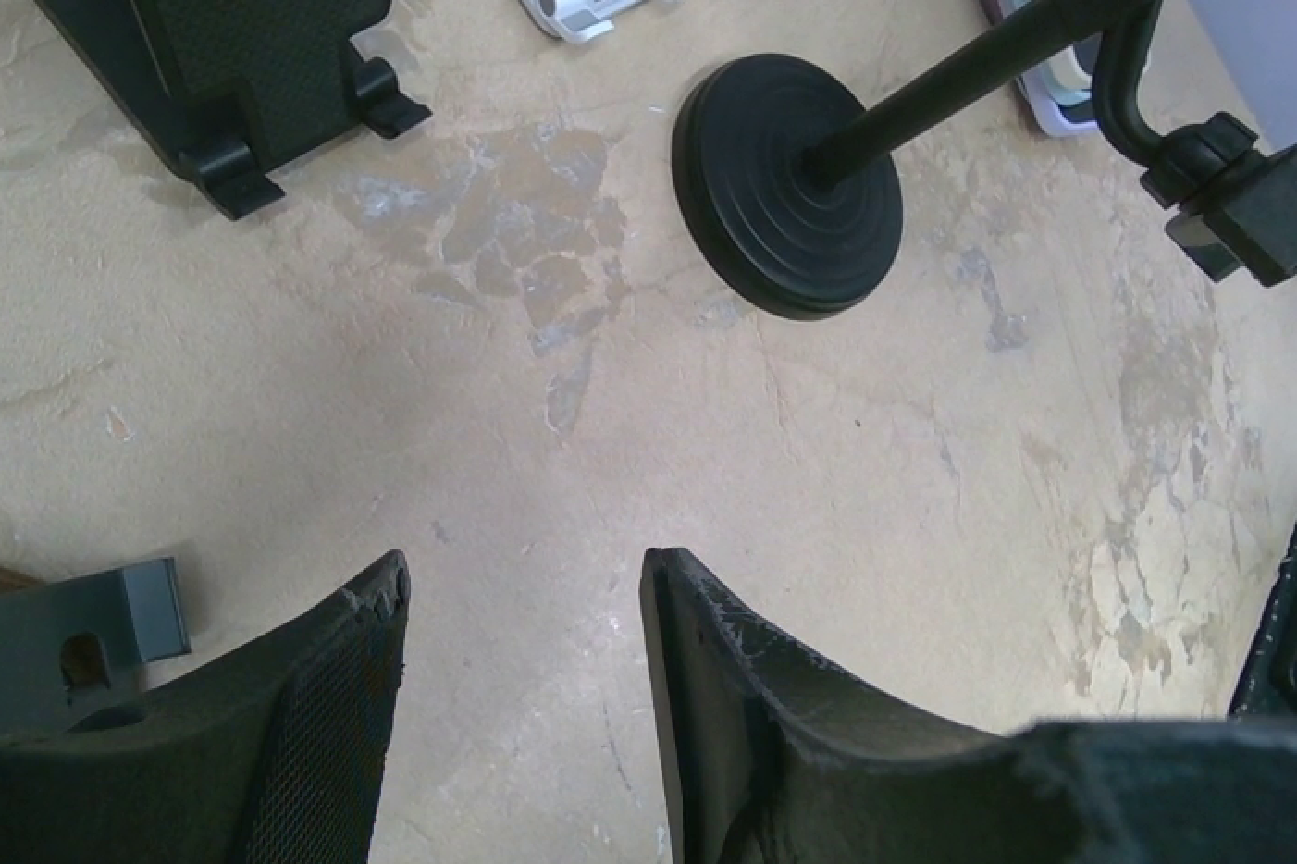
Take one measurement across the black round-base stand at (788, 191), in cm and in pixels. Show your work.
Physical size ≈ 10.7 cm
Opposite edges: (723, 69), (850, 305)
Size in pixels = √((850 − 723)² + (305 − 69)²) = 268 px
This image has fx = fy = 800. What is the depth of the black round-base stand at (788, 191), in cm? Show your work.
Distance = focal length × physical size ÷ size in pixels = 800 × 10.7 ÷ 268 = 31.9 cm
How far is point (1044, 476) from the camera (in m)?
0.386
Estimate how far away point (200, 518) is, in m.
0.217
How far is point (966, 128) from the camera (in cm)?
40.3
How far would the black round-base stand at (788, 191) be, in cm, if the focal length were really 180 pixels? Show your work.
Distance = focal length × physical size ÷ size in pixels = 180 × 10.7 ÷ 268 = 7.2 cm
